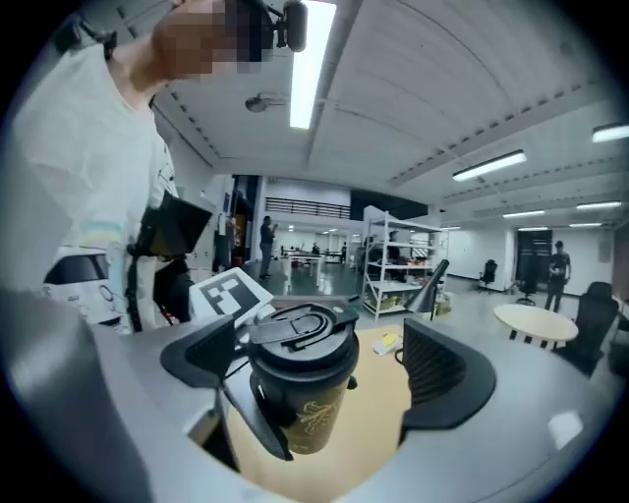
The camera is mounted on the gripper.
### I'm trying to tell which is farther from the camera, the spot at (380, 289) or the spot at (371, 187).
the spot at (371, 187)

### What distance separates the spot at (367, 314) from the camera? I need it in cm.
250 cm

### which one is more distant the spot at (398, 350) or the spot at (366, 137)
the spot at (366, 137)

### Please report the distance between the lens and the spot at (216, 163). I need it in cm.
227 cm

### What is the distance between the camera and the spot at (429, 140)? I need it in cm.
143 cm

